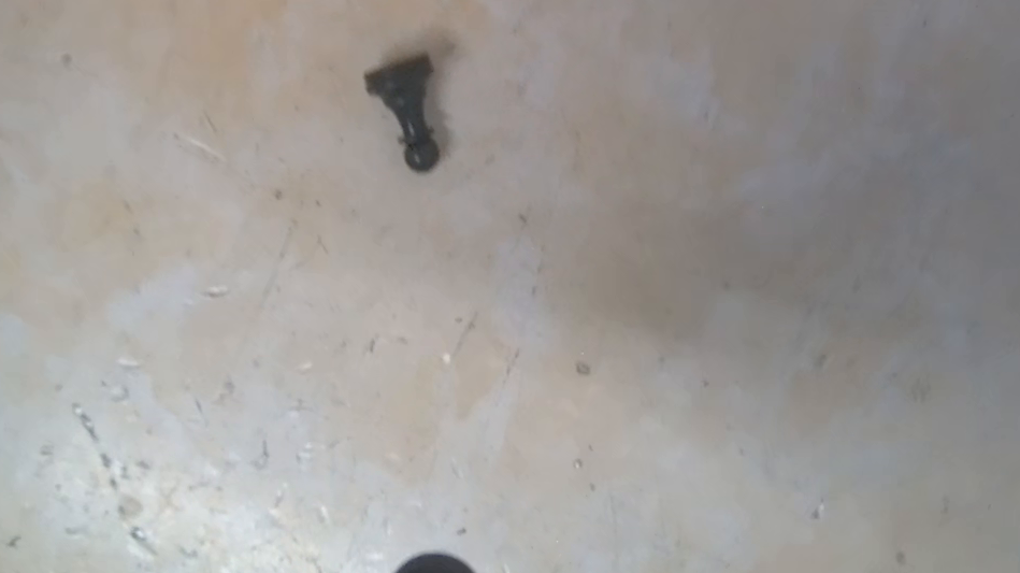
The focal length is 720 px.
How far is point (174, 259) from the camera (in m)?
0.17
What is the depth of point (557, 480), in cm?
16.7
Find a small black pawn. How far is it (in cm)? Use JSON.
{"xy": [397, 83], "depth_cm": 15.5}
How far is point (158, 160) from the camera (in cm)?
17.2
